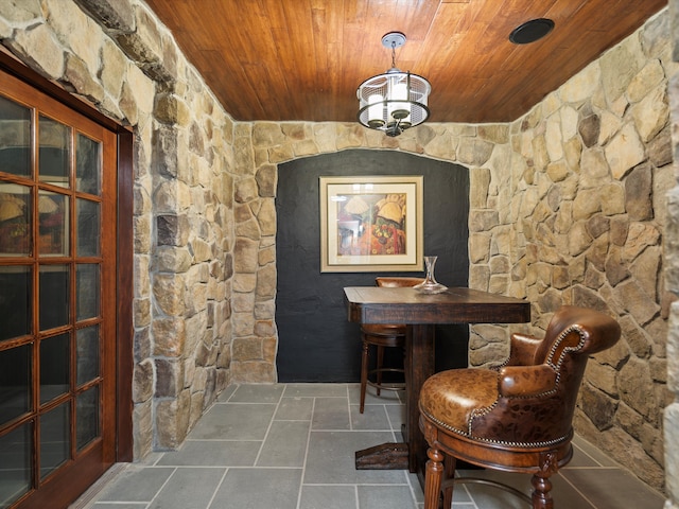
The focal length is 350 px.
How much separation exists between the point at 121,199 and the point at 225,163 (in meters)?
1.14

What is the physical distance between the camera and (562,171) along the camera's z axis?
8.04ft

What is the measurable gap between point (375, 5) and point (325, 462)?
234 centimetres

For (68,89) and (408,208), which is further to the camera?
(408,208)

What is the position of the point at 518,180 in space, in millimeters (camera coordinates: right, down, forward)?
(1561, -644, 3049)

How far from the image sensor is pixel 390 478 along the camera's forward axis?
69.0 inches

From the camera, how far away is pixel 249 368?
10.1ft

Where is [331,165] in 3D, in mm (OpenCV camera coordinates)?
(-71, -795, 3131)

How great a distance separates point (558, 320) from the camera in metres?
1.29

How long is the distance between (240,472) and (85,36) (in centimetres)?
212

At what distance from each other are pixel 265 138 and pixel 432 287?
2.05 meters

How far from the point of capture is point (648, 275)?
69.3 inches

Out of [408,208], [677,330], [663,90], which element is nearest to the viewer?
[677,330]

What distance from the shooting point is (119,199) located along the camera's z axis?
1840mm

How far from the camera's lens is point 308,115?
2963mm

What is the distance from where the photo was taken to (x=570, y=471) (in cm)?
184

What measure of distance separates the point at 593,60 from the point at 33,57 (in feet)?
9.19

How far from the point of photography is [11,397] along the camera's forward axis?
4.09 ft

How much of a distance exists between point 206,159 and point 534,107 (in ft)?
8.46

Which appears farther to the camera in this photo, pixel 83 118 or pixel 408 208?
pixel 408 208

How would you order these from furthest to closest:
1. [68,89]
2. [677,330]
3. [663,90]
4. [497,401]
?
1. [663,90]
2. [68,89]
3. [497,401]
4. [677,330]

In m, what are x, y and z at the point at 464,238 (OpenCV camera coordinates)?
(1.13, -0.15, 3.16)

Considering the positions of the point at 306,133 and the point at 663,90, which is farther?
the point at 306,133
